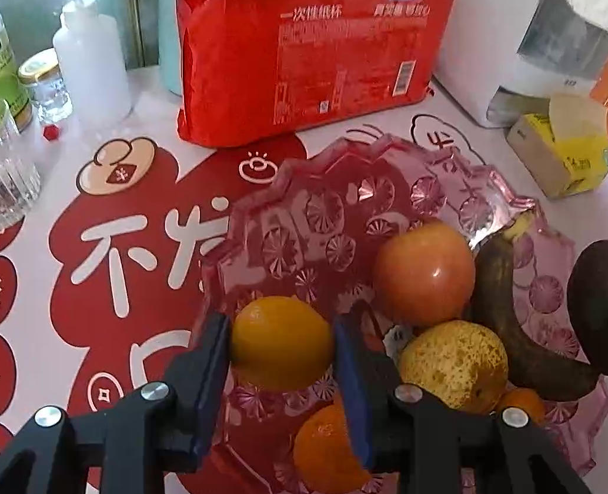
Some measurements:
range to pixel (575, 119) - 329 mm
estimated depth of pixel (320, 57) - 264 mm
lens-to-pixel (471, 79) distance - 356 mm
